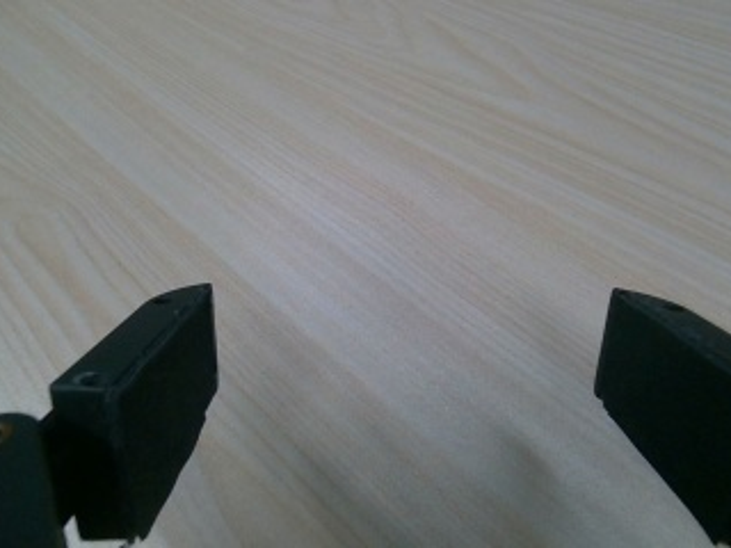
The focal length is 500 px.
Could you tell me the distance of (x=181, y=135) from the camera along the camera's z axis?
190 millimetres

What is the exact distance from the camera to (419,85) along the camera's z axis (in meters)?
0.20

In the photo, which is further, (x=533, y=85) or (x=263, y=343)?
(x=533, y=85)

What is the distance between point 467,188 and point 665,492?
0.10 meters

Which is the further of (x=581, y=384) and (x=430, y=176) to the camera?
(x=430, y=176)

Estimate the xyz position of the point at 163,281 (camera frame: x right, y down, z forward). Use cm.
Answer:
(-6.2, 0.2, 15.2)

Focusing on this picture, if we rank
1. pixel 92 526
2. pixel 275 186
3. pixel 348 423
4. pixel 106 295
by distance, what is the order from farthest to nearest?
pixel 275 186
pixel 106 295
pixel 348 423
pixel 92 526

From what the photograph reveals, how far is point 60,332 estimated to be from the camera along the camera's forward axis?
143 millimetres

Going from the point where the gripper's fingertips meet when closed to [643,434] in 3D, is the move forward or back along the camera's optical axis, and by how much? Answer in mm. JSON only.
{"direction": "back", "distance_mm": 31}

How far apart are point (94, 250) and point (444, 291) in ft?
0.37

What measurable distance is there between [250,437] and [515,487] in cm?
6.5

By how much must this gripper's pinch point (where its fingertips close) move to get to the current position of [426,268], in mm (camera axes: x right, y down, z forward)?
(11, -8, 40)

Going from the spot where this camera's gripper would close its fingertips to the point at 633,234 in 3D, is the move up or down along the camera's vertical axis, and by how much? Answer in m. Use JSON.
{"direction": "up", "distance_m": 0.019}

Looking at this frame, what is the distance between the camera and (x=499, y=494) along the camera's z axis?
0.12 metres

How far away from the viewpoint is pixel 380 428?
12.5 centimetres

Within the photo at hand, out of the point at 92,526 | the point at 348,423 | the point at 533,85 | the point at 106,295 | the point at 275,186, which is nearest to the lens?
the point at 92,526

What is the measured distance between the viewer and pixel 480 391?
0.13m

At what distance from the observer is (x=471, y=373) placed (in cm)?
13.3

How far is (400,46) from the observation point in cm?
21.9

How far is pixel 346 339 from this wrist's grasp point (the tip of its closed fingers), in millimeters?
32

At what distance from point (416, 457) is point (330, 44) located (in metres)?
0.18

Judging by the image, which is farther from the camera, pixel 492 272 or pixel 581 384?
pixel 492 272

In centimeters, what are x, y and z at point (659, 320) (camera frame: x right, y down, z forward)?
(4.5, 0.7, 7.7)

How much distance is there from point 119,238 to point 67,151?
0.176ft

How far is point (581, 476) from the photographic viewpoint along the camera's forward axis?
0.386 feet

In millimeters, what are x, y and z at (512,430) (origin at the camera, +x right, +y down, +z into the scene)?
(37, 39, 124)

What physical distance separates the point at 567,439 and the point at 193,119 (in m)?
0.17
